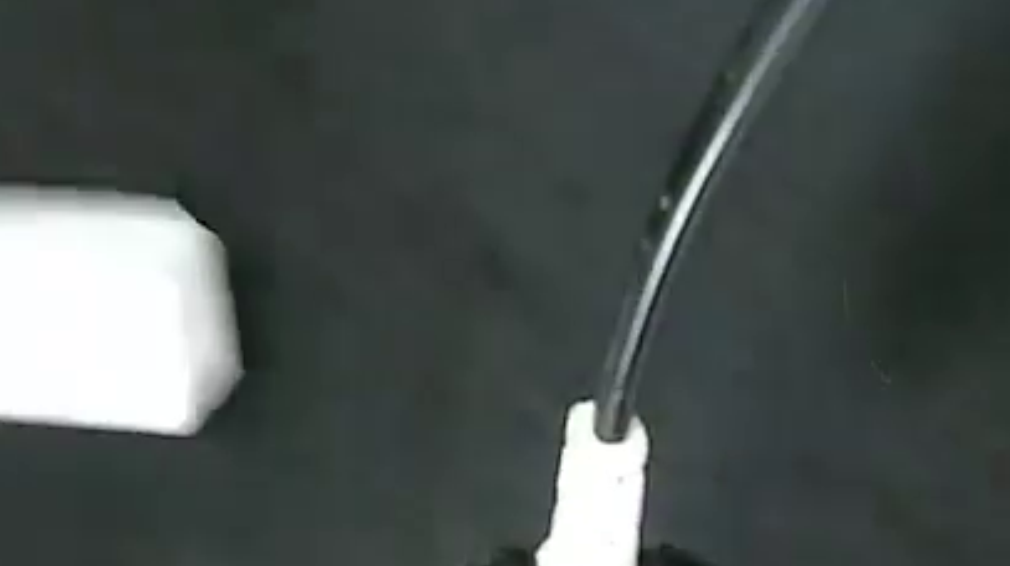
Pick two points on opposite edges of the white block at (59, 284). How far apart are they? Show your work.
Real size ≈ 3.7 cm
Edges: (52, 423), (64, 190)
Size in the image = sqrt((64 - 52)^2 + (423 - 190)^2) = 233 px
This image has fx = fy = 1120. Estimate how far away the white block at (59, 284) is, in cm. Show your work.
Depth = focal length * real size / size in the image = 1120 * 3.7 / 233 = 17.8 cm
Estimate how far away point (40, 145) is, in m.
0.173
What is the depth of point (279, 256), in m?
0.182
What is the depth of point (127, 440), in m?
0.207
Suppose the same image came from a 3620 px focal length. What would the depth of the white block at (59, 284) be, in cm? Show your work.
Depth = focal length * real size / size in the image = 3620 * 3.7 / 233 = 57.5 cm
